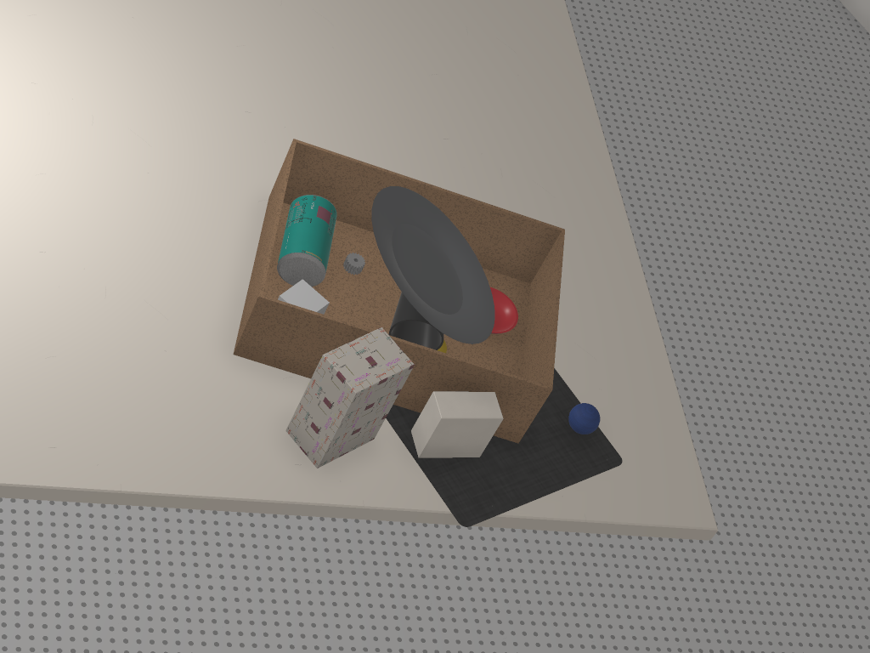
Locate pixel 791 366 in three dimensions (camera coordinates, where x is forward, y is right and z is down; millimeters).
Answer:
(4035, 719, 81)

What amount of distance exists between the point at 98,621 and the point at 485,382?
34.58 inches

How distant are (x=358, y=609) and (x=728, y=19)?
79.87 inches

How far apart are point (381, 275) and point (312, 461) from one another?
35.6 cm

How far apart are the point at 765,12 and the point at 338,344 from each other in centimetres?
253.3

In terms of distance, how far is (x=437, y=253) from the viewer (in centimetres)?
271.1

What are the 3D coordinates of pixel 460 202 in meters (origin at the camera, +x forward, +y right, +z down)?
(2.770, 0.036, -0.171)

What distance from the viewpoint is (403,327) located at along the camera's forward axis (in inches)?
105.62

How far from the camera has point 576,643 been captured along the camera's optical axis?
3.409 m

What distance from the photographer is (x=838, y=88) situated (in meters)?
4.703

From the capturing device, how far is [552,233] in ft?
9.172

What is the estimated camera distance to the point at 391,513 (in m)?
2.540

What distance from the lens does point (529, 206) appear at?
2.983m

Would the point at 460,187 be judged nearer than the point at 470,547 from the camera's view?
Yes

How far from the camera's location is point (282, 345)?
258.0 cm

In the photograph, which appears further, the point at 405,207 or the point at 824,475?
the point at 824,475

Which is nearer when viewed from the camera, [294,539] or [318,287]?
[318,287]
